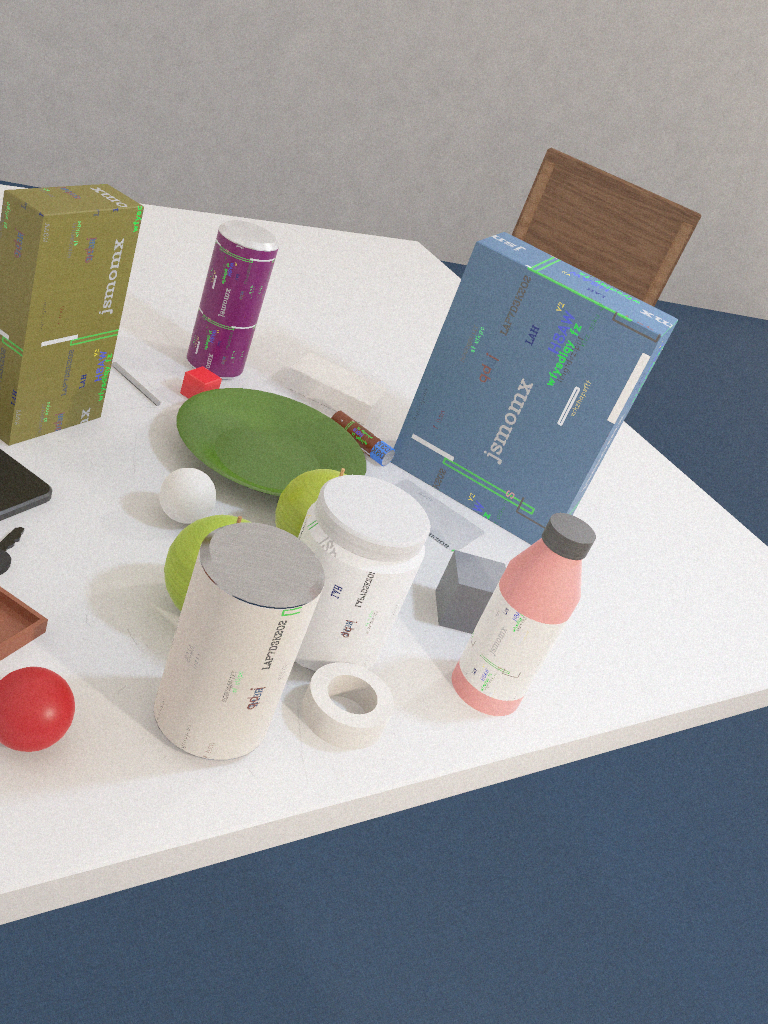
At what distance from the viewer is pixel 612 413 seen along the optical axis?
30.20 inches

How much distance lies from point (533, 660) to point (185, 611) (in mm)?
234

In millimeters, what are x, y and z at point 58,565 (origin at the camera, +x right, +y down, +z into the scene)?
(-208, 34, 627)

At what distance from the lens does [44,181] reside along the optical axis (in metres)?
3.42

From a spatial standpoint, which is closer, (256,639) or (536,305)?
(256,639)

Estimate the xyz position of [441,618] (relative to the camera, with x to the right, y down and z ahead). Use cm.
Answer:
(4.1, 7.6, 70.6)

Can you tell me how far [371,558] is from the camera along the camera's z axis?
57.3 cm

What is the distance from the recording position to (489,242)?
77.5 cm

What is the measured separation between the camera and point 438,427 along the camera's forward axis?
84.2 centimetres

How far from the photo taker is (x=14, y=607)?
0.58m

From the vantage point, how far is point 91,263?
676 millimetres

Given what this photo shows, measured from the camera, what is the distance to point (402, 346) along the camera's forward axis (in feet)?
3.60

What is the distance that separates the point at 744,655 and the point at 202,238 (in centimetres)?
76.0

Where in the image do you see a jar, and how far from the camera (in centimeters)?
(360, 567), 57.4 centimeters

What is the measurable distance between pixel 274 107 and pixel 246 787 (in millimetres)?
3449

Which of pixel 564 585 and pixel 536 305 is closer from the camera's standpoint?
pixel 564 585

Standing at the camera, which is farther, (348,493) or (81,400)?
(81,400)

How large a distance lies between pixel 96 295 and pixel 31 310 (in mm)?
57
